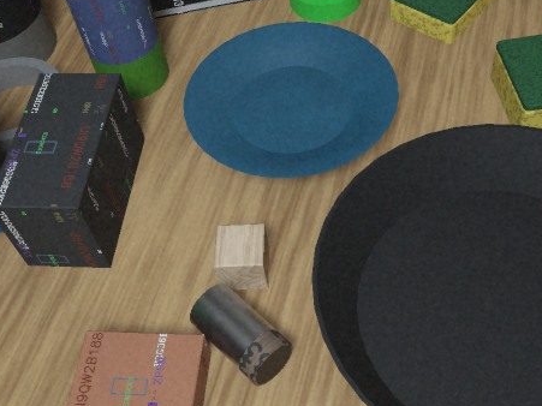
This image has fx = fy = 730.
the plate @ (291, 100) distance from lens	58.7 cm
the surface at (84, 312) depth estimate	49.6 cm
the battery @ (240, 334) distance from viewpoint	43.8 cm
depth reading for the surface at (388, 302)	47.1 cm
